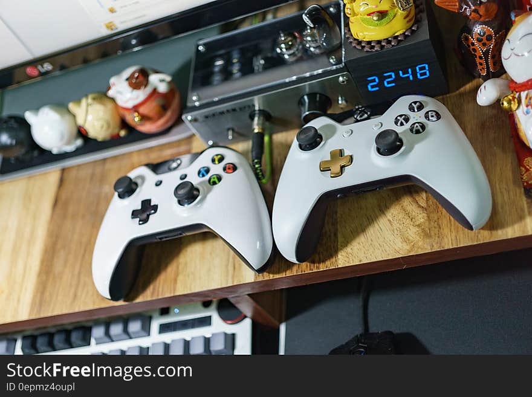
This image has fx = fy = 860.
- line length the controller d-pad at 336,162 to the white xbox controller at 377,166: 31 millimeters
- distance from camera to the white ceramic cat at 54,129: 775 millimeters
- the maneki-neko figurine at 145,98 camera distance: 738 millimeters
